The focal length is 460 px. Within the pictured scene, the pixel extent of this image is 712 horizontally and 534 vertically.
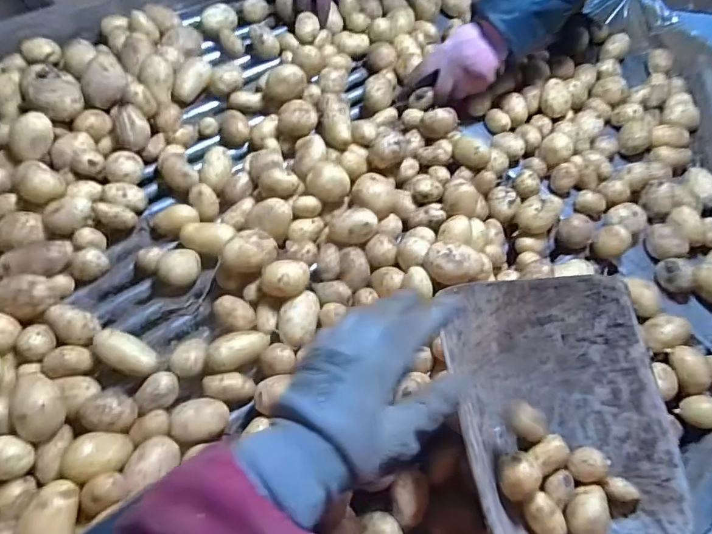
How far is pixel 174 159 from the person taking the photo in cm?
58.0

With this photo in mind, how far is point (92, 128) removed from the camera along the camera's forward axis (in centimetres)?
58.9

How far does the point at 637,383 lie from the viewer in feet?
1.33

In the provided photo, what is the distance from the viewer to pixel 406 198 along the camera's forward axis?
0.59m

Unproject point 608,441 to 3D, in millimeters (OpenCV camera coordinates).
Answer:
(224, 154, 405)

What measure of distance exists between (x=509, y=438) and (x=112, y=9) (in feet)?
2.62

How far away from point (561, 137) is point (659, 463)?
434mm

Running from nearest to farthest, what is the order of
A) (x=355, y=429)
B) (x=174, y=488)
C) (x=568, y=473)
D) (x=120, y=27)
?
(x=174, y=488), (x=355, y=429), (x=568, y=473), (x=120, y=27)

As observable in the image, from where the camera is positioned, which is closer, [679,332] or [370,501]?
[370,501]

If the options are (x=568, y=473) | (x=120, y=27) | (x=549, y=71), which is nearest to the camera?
(x=568, y=473)

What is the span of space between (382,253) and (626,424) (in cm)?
29.0

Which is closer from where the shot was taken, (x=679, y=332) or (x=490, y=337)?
(x=490, y=337)

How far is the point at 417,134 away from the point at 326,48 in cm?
22.2

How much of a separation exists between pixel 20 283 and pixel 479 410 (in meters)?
0.46

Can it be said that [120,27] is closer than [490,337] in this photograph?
No

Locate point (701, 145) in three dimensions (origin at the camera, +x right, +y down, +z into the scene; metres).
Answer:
(0.560, -0.197, 0.742)

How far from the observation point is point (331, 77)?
690 millimetres

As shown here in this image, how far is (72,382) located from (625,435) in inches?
20.14

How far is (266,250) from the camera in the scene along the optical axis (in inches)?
19.48

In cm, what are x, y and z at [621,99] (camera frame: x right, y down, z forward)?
(43.3, -27.4, 74.9)

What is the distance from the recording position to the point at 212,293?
1.735 ft

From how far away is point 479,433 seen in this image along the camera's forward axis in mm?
373

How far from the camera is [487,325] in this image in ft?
1.32
